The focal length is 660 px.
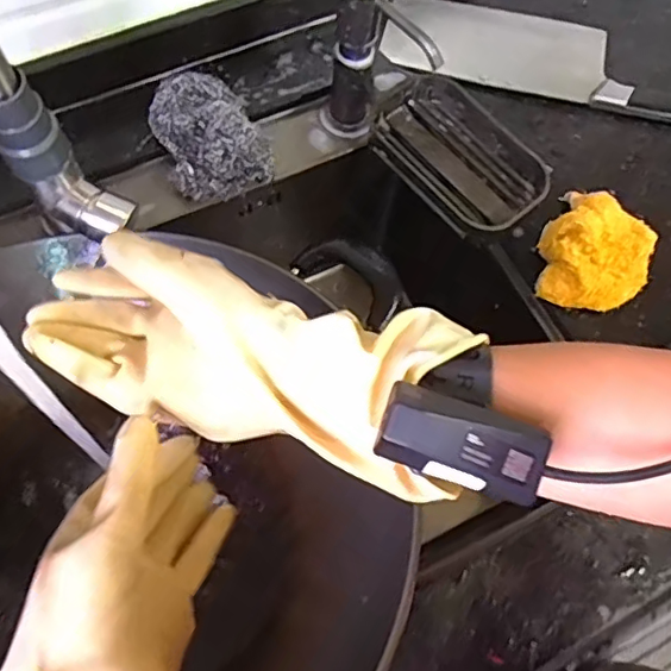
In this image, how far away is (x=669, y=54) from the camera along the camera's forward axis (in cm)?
66.6

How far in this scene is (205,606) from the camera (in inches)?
18.56

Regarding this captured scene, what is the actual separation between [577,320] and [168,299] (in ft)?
1.147

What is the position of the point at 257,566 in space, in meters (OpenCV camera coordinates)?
(-0.059, 0.174, 0.501)

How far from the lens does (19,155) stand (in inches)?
18.38

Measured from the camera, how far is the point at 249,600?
0.488 m

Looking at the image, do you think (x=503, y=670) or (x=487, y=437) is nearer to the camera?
(x=487, y=437)

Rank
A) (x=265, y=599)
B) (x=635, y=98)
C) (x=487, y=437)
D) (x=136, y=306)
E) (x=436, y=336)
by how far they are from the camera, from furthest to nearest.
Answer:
(x=635, y=98)
(x=265, y=599)
(x=136, y=306)
(x=436, y=336)
(x=487, y=437)

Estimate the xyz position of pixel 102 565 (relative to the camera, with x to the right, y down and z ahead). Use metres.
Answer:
(-0.097, 0.096, 0.277)

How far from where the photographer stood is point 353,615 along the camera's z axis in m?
0.504

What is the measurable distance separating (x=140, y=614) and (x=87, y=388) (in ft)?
0.472

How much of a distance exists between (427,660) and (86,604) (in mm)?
258

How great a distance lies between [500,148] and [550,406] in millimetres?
323

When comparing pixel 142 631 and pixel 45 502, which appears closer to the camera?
pixel 142 631

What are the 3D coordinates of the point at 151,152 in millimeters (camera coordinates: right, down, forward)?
(-165, -164, 593)

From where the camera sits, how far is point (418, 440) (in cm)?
26.3

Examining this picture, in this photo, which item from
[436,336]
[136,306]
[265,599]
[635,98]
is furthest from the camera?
[635,98]

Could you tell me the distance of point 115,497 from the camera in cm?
30.1

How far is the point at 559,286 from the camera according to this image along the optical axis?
20.83 inches

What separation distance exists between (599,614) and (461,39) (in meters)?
0.513

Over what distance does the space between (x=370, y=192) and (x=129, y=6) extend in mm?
315

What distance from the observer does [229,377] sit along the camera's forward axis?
32.4cm

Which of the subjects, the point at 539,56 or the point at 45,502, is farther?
the point at 539,56
